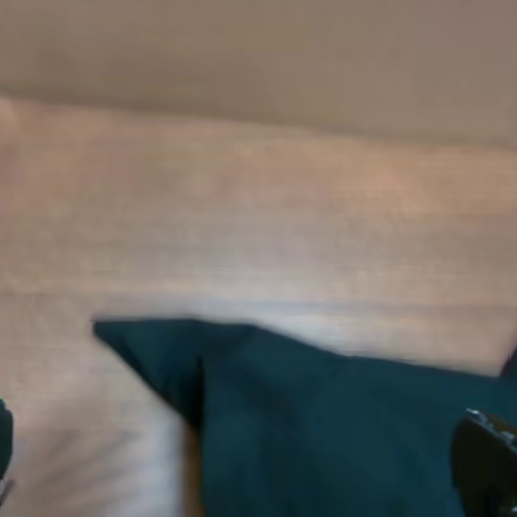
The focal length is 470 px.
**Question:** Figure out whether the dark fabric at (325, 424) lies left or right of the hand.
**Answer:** Right.

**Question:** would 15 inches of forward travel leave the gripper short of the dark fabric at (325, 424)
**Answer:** No.

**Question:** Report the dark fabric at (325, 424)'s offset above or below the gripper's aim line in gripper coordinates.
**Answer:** 6.2 inches down.

